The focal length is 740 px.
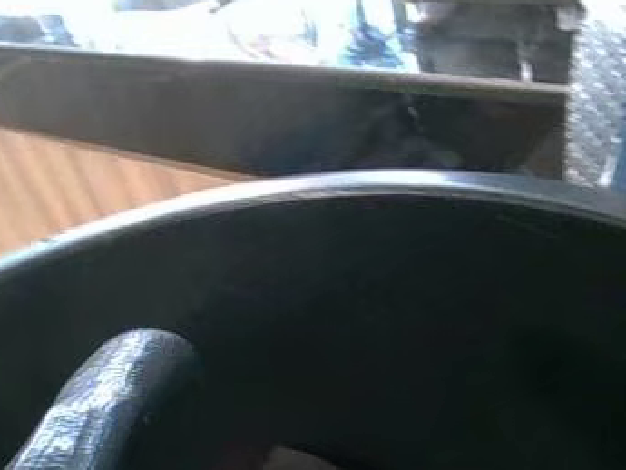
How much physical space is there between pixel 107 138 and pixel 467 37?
44.3cm

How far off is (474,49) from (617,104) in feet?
0.57

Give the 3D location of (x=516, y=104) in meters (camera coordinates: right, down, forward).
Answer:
(0.113, -0.072, 0.412)

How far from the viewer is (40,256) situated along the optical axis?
0.18 meters

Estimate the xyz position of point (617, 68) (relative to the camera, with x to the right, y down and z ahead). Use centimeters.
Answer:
(11.9, -6.5, 28.7)

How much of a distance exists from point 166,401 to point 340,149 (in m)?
0.46

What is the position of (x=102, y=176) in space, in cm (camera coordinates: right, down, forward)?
(-23.9, -6.5, 86.7)

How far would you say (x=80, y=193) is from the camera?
0.93 m

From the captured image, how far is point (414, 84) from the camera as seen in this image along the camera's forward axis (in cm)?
45.9

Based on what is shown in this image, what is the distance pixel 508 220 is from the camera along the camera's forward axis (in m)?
0.14

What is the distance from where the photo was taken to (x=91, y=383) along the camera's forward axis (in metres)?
0.08

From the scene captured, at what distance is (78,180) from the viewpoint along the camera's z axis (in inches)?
35.84

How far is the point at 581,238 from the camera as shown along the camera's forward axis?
0.448 feet

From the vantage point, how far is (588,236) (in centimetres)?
13.5

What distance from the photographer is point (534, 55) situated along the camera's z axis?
0.43m
